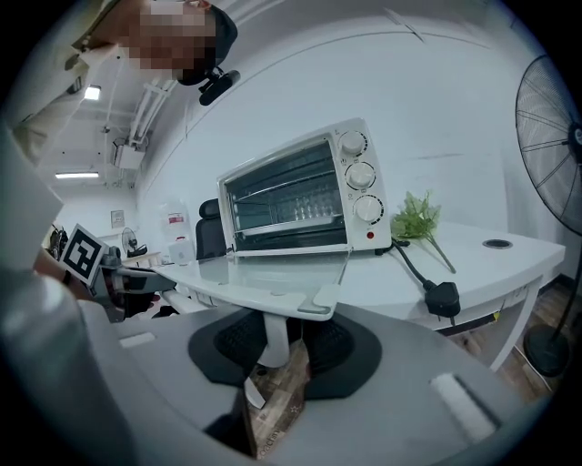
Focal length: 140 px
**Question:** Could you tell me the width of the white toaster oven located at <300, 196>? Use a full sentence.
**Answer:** The width of the white toaster oven located at <300, 196> is 24.1 centimetres.

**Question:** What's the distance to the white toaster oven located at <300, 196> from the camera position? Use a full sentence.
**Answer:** The distance from the camera to the white toaster oven located at <300, 196> is 52.9 centimetres.

